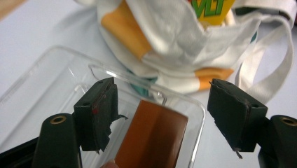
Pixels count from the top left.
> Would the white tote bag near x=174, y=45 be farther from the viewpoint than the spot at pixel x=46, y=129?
yep
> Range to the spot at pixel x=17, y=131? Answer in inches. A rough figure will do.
That's 7 inches.
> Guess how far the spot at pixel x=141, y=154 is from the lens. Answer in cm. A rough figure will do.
12 centimeters or so.
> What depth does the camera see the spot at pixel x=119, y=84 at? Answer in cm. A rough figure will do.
I'd say 22 centimeters.
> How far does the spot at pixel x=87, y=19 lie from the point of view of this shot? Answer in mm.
Looks like 274 millimeters.
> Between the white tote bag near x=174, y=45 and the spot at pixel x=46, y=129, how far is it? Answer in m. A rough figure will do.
I'd say 0.11 meters.
